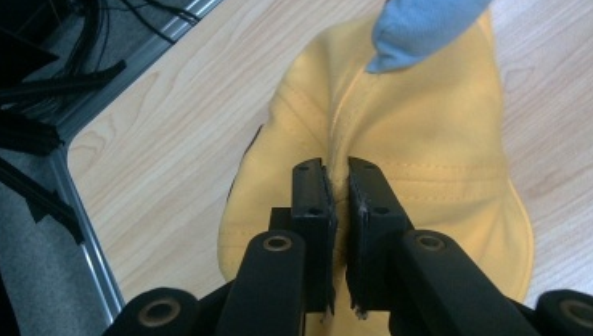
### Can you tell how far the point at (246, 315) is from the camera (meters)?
0.054 meters

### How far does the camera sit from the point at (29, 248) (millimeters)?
1139 millimeters

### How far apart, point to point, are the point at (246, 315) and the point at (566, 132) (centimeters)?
21.3 centimeters

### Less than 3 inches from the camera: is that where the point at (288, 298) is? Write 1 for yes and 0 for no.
1

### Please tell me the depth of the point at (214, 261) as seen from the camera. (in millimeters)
247 millimeters

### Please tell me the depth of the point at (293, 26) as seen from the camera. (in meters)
0.259 meters

